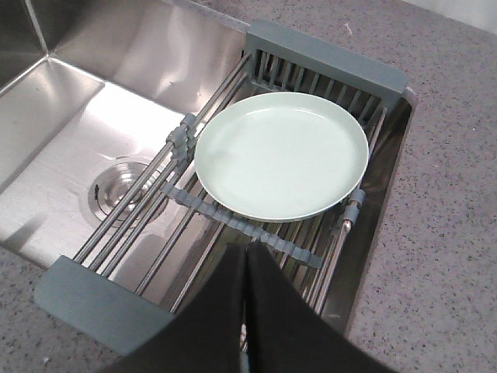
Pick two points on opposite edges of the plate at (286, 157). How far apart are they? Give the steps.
True size ≈ 17.8 cm
Edges: (195, 157), (367, 157)
Apparent size = 367 − 195 = 172 px
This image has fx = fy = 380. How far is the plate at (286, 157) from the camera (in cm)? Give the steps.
Depth = focal length × true size ÷ apparent size = 380 × 17.8 ÷ 172 = 39.3 cm
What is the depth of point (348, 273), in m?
0.309
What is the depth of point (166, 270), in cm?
38.0
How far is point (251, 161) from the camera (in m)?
0.426
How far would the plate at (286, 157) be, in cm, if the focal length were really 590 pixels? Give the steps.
Depth = focal length × true size ÷ apparent size = 590 × 17.8 ÷ 172 = 61.1 cm
